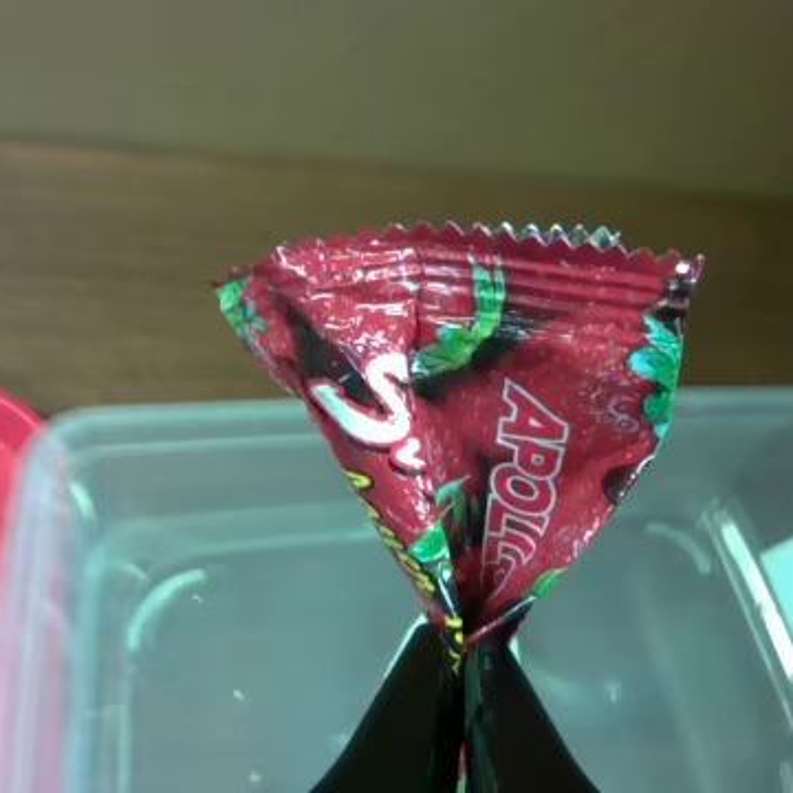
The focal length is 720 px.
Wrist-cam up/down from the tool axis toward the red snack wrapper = Up.
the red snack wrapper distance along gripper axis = 0.012 m.
